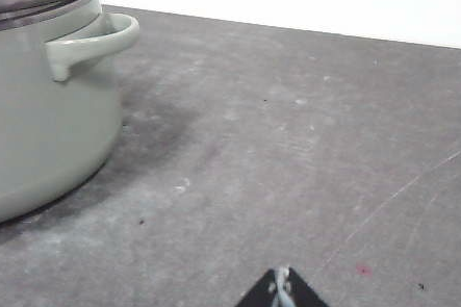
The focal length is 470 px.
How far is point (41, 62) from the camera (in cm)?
27.6
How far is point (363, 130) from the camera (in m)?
0.47
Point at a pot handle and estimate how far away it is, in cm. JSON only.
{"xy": [66, 53], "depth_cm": 28.1}
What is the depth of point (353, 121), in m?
0.48
